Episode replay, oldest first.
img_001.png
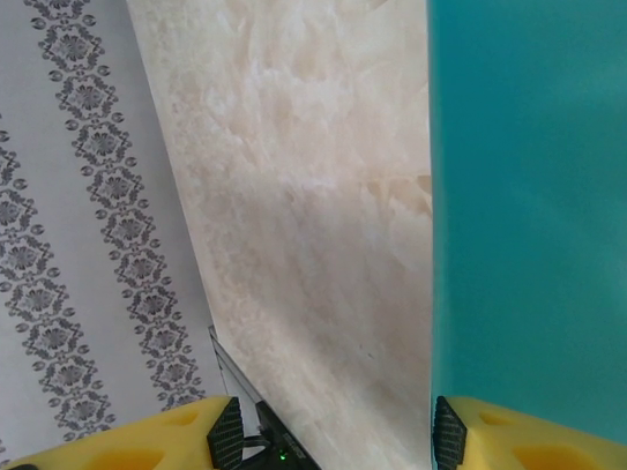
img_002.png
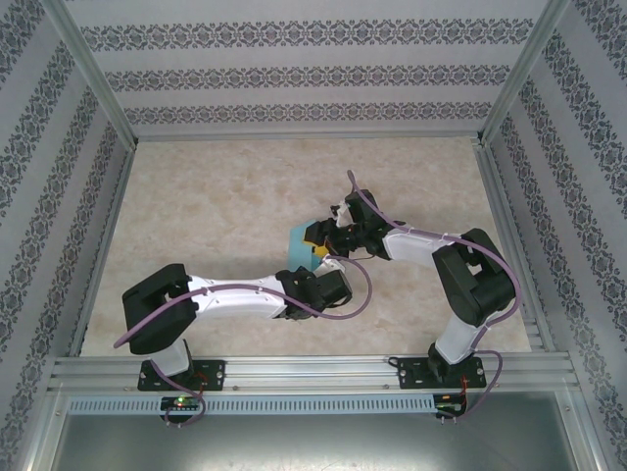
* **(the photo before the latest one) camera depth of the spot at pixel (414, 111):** 167 millimeters.
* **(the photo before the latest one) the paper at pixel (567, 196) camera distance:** 122 millimeters.
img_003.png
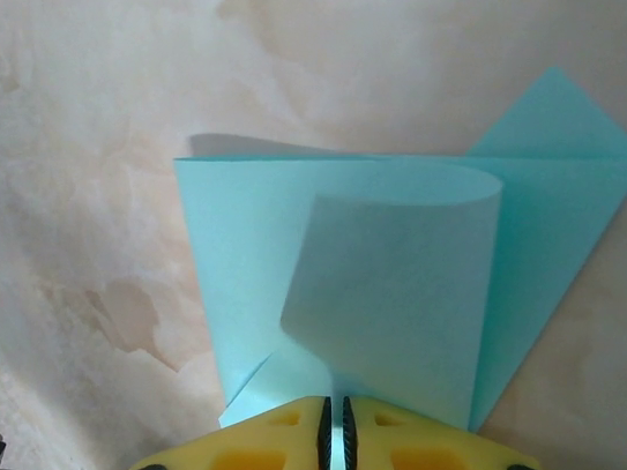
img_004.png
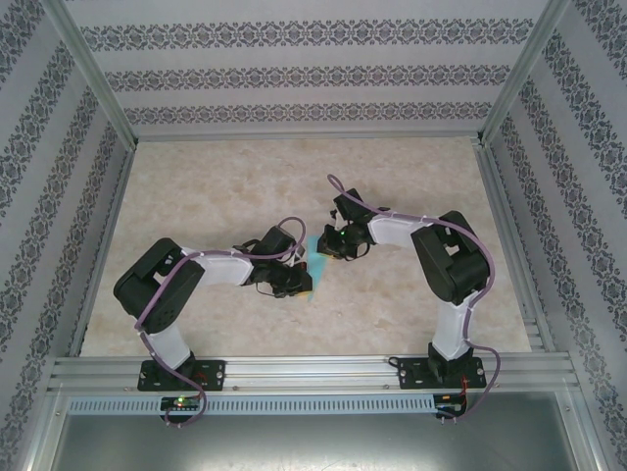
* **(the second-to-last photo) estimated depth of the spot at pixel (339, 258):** 80 millimeters.
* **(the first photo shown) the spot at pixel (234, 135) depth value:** 352 millimeters.
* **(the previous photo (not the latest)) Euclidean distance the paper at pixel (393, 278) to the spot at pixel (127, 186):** 78 millimeters.
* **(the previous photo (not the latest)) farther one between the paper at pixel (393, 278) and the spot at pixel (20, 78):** The spot at pixel (20, 78).
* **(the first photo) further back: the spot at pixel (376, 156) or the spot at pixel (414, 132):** The spot at pixel (376, 156).
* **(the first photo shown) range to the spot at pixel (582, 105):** 112 millimeters.
